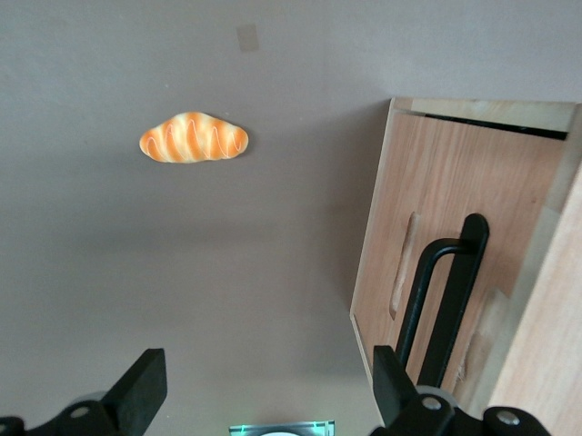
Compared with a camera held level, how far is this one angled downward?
approximately 71°
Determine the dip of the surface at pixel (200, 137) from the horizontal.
approximately 11°
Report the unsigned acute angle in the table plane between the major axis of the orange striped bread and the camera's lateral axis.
approximately 0°
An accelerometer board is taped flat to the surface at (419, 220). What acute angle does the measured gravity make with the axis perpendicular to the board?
approximately 89°
